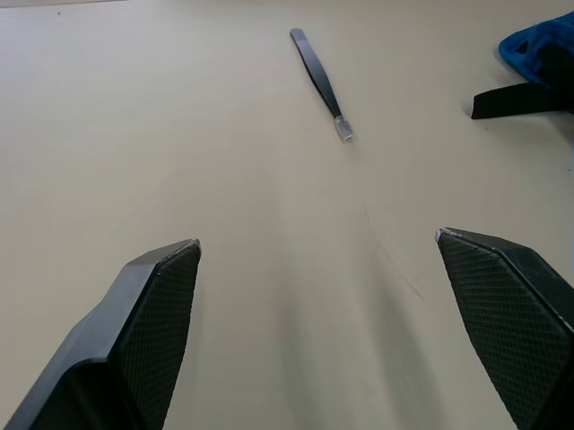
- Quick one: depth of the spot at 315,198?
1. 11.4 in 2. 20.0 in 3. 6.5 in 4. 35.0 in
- 3
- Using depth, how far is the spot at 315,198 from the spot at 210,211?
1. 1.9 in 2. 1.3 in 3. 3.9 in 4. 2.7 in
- 1
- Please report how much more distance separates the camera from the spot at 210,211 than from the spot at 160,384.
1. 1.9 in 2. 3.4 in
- 2
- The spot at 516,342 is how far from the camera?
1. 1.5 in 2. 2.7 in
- 2
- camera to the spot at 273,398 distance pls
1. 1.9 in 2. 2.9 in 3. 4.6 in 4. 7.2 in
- 3
